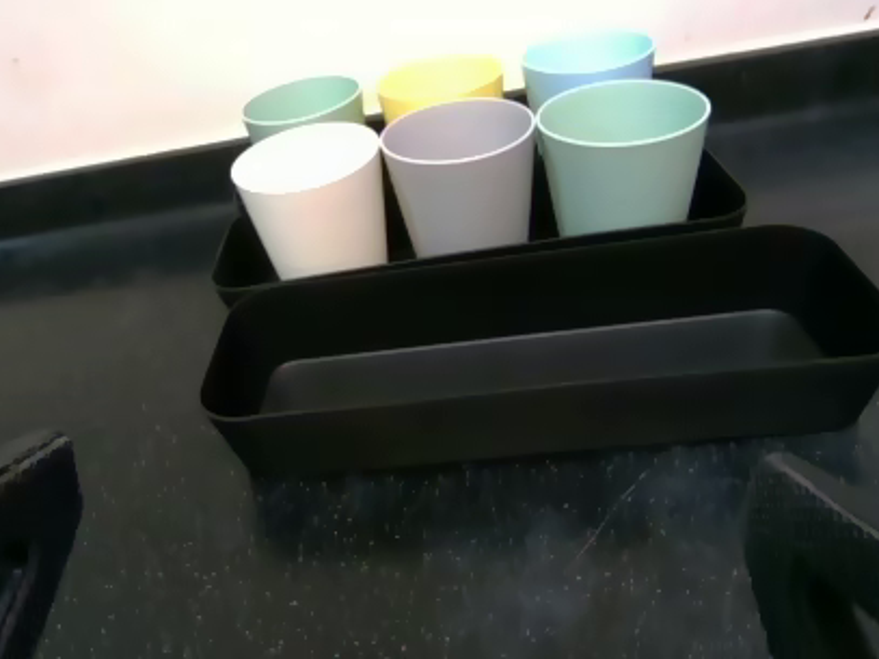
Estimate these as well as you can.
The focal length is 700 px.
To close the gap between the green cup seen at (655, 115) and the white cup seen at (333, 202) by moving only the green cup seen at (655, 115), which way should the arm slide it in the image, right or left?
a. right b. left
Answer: b.
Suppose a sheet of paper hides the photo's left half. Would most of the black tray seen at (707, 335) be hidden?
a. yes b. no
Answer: b.
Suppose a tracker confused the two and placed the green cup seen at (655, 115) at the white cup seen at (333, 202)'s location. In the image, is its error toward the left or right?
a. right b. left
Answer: b.
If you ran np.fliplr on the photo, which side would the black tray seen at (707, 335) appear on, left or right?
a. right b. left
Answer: b.
